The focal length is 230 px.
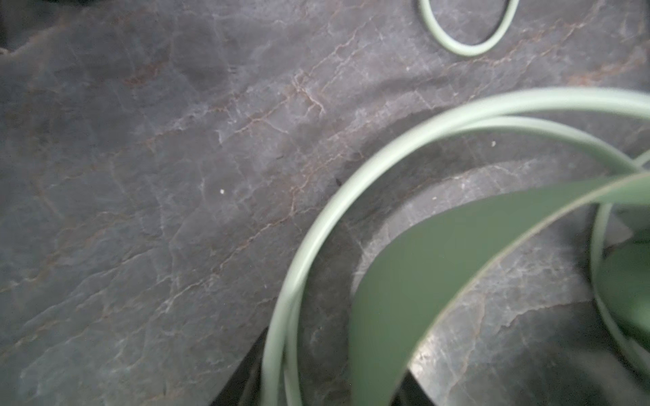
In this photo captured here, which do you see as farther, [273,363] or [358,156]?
[358,156]

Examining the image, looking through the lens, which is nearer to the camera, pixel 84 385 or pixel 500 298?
pixel 84 385

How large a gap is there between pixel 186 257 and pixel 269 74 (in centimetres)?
8.6

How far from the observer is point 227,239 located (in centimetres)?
10.0

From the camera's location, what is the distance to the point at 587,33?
13.1cm

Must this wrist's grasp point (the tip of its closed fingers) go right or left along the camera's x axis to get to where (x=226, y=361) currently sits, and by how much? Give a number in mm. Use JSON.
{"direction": "left", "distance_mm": 40}

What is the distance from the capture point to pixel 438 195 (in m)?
0.11

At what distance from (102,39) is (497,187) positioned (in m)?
0.20

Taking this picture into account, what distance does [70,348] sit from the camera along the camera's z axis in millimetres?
90

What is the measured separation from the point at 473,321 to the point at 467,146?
0.266 ft

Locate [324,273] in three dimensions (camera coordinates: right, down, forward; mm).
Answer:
(1, 28, 103)

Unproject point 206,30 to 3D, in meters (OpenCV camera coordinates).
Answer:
(-0.054, -0.077, 0.106)

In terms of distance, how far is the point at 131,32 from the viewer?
0.10m

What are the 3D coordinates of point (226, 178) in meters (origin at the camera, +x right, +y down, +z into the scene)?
(-0.043, -0.012, 0.102)

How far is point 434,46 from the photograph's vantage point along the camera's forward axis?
11.9cm

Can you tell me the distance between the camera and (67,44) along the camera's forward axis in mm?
98

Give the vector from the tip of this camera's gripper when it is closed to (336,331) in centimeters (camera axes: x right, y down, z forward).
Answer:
(0.7, 0.2, 0.8)

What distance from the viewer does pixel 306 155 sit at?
0.11 meters

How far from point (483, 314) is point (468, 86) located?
10.9cm

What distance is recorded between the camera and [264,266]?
10.1cm

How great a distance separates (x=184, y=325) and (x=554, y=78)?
8.69 inches

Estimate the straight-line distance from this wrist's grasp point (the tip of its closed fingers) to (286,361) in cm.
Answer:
1.7

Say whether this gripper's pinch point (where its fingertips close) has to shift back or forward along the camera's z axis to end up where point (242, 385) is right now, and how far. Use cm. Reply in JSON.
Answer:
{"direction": "back", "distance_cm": 2.6}

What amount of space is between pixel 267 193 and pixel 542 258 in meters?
0.14

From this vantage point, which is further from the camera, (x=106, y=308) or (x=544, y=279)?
(x=544, y=279)
